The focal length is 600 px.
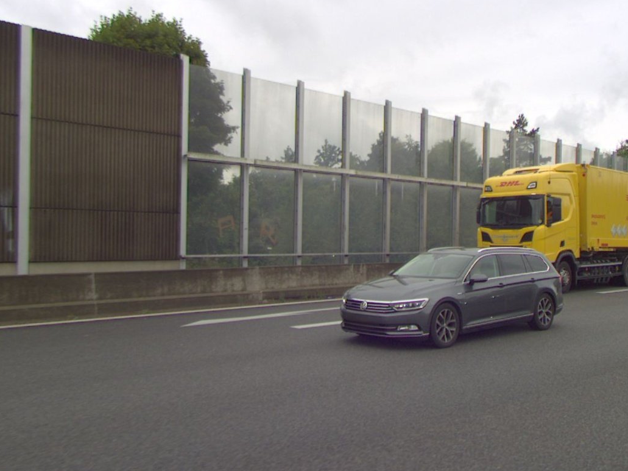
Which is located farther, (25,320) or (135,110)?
(135,110)

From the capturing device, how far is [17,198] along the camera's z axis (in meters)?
13.9

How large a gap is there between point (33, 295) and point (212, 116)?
902 centimetres

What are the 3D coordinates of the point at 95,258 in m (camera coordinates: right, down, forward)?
(-5.34, 0.54, 14.98)

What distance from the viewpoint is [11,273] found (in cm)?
1391

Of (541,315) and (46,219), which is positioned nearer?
(541,315)

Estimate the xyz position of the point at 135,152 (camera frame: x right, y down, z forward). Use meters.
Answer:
(-4.56, -2.06, 15.62)

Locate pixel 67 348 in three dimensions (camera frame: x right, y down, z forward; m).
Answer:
(-3.56, 1.58, 8.86)

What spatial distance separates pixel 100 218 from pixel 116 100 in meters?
2.86

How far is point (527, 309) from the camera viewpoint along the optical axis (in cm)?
1015

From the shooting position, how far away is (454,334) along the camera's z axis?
882 cm

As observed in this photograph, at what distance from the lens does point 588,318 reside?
11.8 metres

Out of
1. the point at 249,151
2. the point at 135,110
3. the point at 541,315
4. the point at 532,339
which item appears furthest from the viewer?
the point at 249,151

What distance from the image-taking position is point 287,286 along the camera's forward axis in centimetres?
1632

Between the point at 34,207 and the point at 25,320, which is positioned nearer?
the point at 25,320

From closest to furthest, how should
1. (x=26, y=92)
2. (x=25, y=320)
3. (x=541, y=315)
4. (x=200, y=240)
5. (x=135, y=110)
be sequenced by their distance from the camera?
1. (x=541, y=315)
2. (x=25, y=320)
3. (x=26, y=92)
4. (x=135, y=110)
5. (x=200, y=240)

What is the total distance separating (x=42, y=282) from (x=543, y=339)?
9.90 meters

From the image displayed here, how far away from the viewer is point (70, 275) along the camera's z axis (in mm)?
13188

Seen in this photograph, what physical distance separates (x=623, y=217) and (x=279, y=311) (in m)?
13.8

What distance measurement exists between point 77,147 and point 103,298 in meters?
3.71

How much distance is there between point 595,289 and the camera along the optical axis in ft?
62.0

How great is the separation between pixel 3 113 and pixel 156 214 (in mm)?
4168

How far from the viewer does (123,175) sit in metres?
15.4
